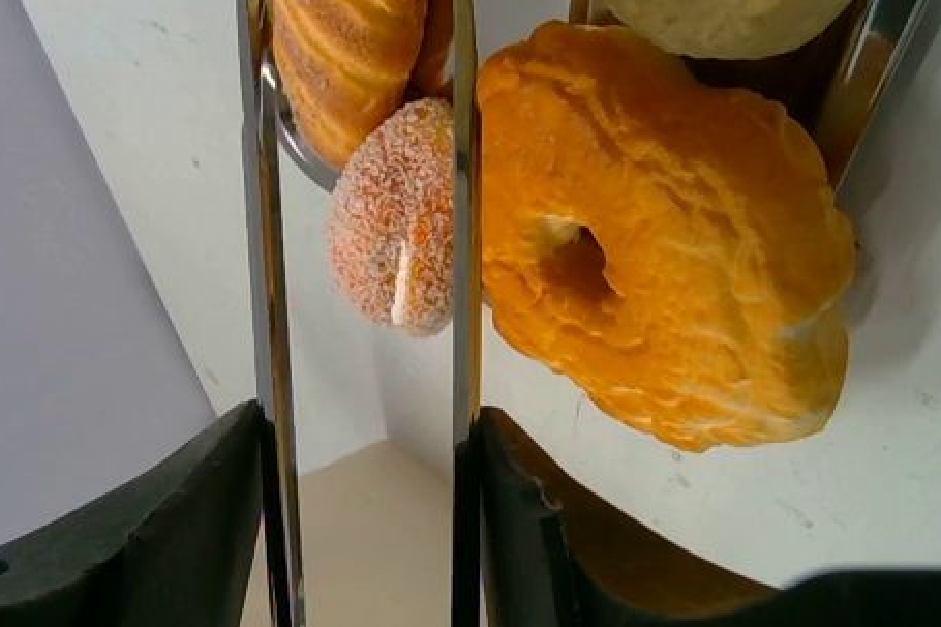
| lateral move to align with the pinkish sugared bun | 0.001 metres right |
